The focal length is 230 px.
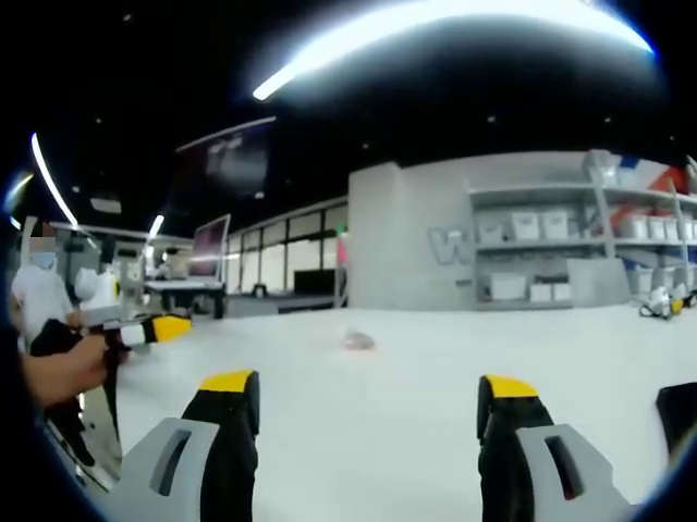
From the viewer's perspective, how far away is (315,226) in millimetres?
4353

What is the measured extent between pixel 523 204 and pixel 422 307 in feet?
5.868

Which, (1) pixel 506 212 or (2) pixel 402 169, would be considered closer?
(1) pixel 506 212

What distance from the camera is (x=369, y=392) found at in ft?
0.857

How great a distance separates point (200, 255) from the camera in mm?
774

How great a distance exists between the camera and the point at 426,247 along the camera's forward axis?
9.348ft

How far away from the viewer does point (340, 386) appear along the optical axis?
0.275 meters

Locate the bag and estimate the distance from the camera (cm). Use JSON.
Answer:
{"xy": [356, 342], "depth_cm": 46.1}

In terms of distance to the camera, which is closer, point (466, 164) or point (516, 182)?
point (516, 182)

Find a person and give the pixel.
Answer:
(44, 294)

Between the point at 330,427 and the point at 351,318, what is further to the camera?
the point at 351,318

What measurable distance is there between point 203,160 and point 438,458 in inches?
43.72

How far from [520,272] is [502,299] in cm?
55.3

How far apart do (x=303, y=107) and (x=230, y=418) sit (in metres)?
3.028

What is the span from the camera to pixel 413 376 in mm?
309

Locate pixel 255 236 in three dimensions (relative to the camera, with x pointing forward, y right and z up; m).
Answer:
(5.156, -2.630, 0.847)

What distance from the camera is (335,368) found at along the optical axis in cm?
35.0

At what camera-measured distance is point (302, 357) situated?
1.308 feet

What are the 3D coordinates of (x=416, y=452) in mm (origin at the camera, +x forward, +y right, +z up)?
(135, 41, -141)
